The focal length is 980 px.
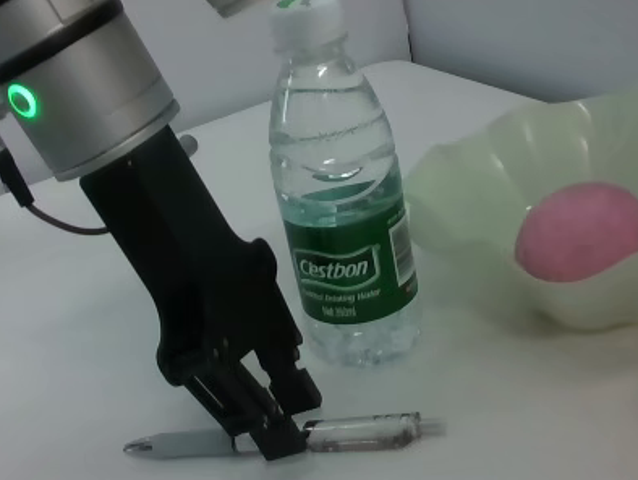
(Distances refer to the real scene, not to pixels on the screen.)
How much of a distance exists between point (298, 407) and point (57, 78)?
7.43 inches

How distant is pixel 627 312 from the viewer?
459 mm

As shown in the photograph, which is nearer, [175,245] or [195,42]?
[175,245]

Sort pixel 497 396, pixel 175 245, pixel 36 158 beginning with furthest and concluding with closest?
1. pixel 36 158
2. pixel 497 396
3. pixel 175 245

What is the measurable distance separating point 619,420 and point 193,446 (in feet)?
0.62

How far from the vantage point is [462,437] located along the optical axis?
0.43m

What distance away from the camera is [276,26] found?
422mm

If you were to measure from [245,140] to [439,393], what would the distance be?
42.9 cm

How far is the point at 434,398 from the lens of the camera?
0.46 meters

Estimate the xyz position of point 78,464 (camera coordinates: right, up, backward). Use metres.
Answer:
(-0.115, -0.108, -0.464)

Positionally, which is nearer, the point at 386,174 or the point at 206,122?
the point at 386,174

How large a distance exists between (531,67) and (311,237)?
40.5 cm

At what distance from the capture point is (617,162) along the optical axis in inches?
23.12

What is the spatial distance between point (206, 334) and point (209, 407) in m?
0.04

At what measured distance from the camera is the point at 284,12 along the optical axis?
1.361 ft

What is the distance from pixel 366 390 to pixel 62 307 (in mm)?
240

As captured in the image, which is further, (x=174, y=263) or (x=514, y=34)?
(x=514, y=34)

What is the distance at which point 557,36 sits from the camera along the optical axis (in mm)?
753

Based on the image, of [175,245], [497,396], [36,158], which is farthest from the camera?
[36,158]

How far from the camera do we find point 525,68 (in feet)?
2.65

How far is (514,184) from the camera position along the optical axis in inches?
23.16

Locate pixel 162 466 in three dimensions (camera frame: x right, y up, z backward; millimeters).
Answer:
(-72, -104, -448)

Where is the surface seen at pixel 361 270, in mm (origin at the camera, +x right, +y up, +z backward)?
(20, -14, -461)
